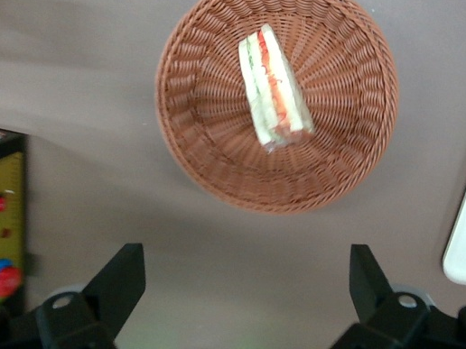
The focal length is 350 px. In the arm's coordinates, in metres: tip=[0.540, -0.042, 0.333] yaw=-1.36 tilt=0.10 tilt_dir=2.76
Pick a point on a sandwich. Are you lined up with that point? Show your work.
Sandwich: at (272, 91)
Spot straight below the gripper: (273, 141)
Offset right in the image ≈ -0.002 m
Offset up in the image ≈ 0.047 m
Image right, in the arm's axes = (cos(yaw), sin(yaw)) = (cos(-1.36), sin(-1.36)) = (0.209, -0.978)
Image up, in the arm's axes = (-sin(yaw), cos(yaw)) = (0.978, 0.209)
Move = offset right × image right + offset up × image up = -0.002 × (0.209, -0.978) + 0.047 × (0.978, 0.209) = (0.046, 0.012) m
New position = tip + move = (0.540, -0.042) + (0.046, 0.012) = (0.586, -0.030) m
Distance to move = √(0.046² + 0.012²) = 0.048 m
Lined up (within 0.02 m)? 0.048 ≥ 0.02, so no
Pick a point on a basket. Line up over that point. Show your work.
Basket: at (346, 160)
Spot straight below the gripper: (273, 141)
Offset right in the image ≈ 0.090 m
Offset up in the image ≈ -0.052 m
Image right, in the arm's axes = (cos(yaw), sin(yaw)) = (cos(-1.36), sin(-1.36)) = (0.209, -0.978)
Image up, in the arm's axes = (-sin(yaw), cos(yaw)) = (0.978, 0.209)
Move = offset right × image right + offset up × image up = 0.090 × (0.209, -0.978) + (-0.052) × (0.978, 0.209) = (-0.032, -0.099) m
New position = tip + move = (0.540, -0.042) + (-0.032, -0.099) = (0.508, -0.141) m
Distance to move = √((-0.032)² + (-0.099)²) = 0.104 m
Lined up before moving (within 0.02 m)? 0.104 ≥ 0.02, so no
